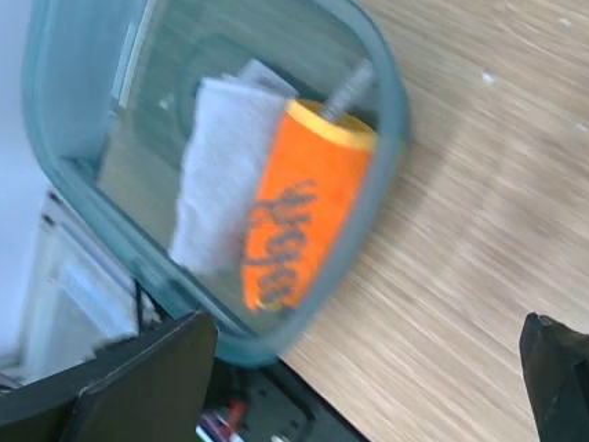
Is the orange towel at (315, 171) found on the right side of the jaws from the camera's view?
No
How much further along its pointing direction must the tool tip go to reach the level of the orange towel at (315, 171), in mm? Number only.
174
